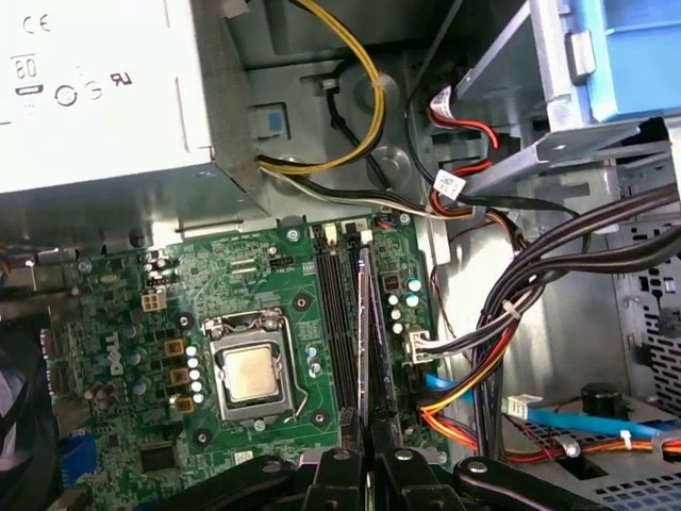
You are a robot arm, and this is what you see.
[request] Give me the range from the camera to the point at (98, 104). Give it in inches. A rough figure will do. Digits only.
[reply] 5
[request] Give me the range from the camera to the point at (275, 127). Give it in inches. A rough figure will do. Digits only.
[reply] 11
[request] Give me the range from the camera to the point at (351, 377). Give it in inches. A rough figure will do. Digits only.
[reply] 10
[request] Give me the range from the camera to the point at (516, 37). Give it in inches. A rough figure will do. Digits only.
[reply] 6
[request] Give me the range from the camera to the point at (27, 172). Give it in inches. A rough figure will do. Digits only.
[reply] 5
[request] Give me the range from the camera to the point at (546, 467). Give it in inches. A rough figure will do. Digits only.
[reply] 8
